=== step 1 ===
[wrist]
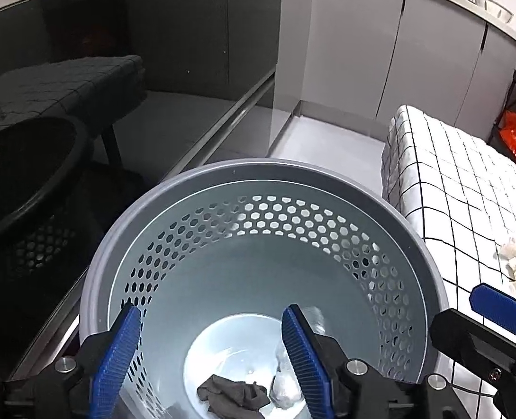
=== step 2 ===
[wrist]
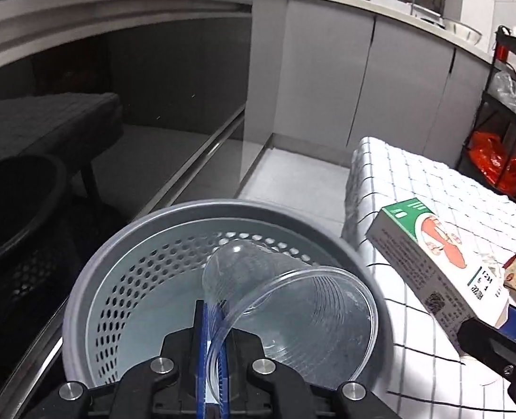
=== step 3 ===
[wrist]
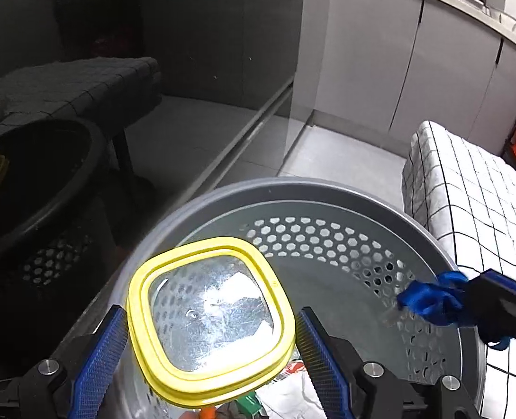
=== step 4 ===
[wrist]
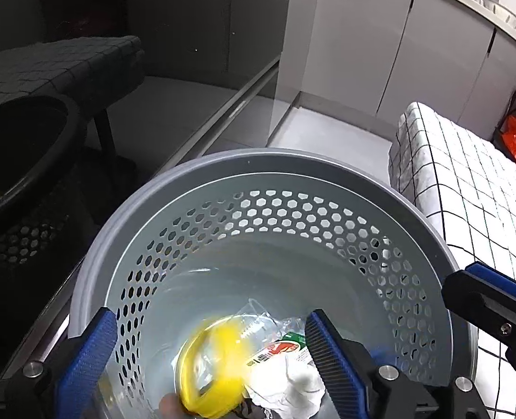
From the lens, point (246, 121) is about 583 millimeters away.
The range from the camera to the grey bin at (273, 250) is 299 millimeters.
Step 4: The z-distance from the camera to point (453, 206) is 270 millimeters.
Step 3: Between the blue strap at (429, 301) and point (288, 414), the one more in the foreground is the blue strap at (429, 301).
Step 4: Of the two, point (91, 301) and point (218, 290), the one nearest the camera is point (91, 301).
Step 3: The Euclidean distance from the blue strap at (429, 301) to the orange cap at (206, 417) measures 298 millimeters.
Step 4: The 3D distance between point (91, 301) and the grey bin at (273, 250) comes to 200 millimeters.
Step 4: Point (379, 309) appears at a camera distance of 254 millimeters.
